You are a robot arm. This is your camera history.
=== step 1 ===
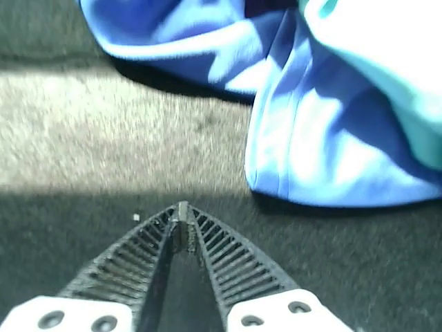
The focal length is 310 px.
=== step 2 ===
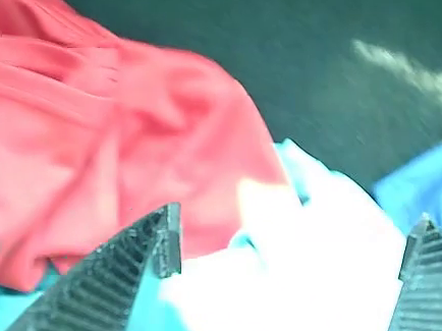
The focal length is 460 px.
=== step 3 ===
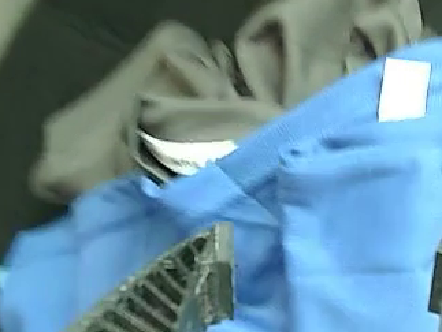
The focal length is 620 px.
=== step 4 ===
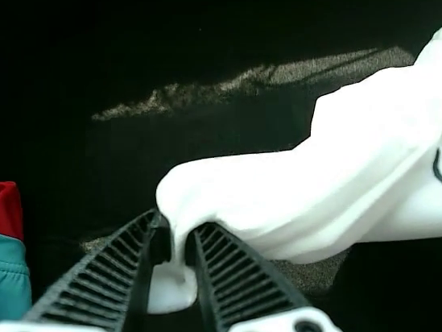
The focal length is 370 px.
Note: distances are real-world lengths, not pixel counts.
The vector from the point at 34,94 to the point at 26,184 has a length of 88 mm.
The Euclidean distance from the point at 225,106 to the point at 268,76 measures 47 mm.
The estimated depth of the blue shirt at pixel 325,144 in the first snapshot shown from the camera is 164 mm.
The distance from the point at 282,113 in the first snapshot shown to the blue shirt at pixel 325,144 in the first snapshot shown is 27 mm.
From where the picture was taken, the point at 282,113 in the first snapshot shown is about 168 mm away.
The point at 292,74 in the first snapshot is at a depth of 165 mm.
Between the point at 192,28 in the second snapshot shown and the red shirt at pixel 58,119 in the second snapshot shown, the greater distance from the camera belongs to the point at 192,28 in the second snapshot shown.
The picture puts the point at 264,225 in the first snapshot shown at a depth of 167 mm.
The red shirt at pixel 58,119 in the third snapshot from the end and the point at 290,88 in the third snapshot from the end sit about 132 mm from each other.
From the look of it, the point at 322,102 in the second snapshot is 274 mm from the camera.
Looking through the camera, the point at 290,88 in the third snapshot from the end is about 275 mm away.
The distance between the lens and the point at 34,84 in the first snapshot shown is 180 mm.
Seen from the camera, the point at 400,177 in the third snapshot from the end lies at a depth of 266 mm.
